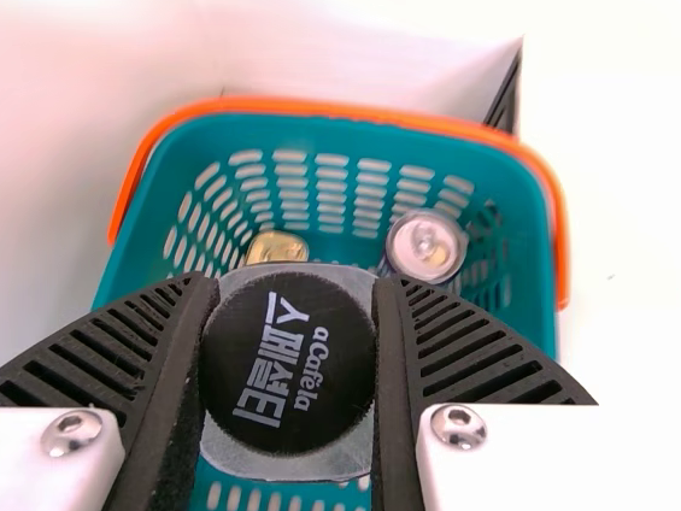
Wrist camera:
1. Who's farther from the camera here, the spot at pixel <239, 309> or the spot at pixel <659, 245>?
spot at pixel <659, 245>
2. Work out how far the spot at pixel <259, 178> is from the camera's viewpoint. (Unit: m)
0.394
3. Estimate the distance from the camera to the spot at pixel <586, 462>. (Unit: m)
0.063
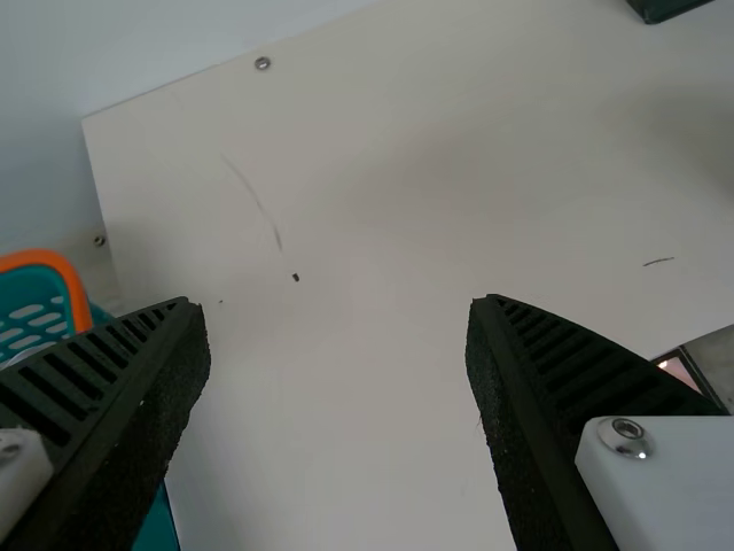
4. Work out how far the spot at pixel <729, 331> is from the camera's viewpoint. (Unit: m)
0.292
5. Estimate the distance from the camera to the spot at pixel <694, 101>. (Unit: m)
0.351
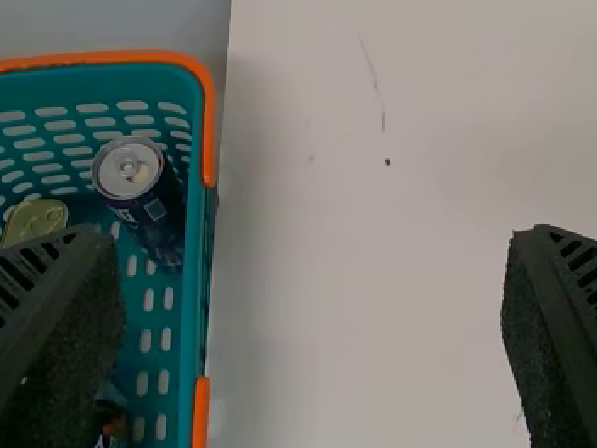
6. Work out how far the spot at pixel <506, 78> is from the camera's viewpoint. (Unit: m)
0.511
7. Estimate the distance from the camera to the spot at pixel <416, 358>. (Unit: m)
0.434
